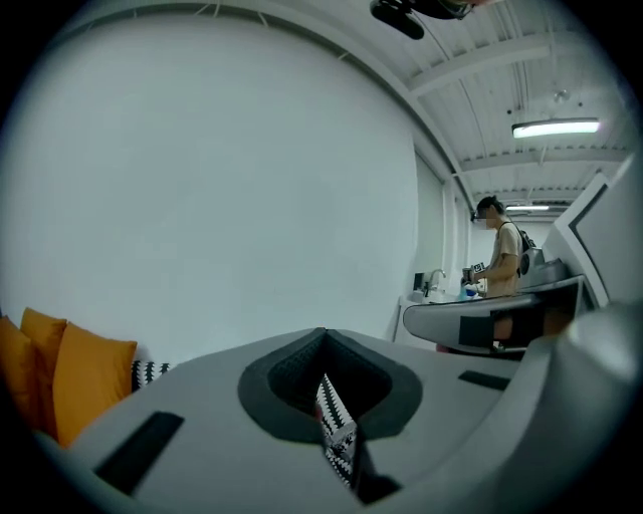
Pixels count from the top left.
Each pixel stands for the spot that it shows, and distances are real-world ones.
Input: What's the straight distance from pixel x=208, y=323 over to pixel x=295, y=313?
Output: 32 centimeters
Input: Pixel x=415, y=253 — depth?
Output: 114 centimeters
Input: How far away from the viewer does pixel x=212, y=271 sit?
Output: 41 centimeters
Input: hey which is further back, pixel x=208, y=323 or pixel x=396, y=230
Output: Pixel x=396, y=230
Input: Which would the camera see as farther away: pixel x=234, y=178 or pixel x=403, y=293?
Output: Pixel x=403, y=293
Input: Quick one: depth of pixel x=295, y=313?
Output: 57 centimeters
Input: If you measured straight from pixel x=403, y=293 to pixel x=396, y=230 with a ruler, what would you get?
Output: 48 centimeters
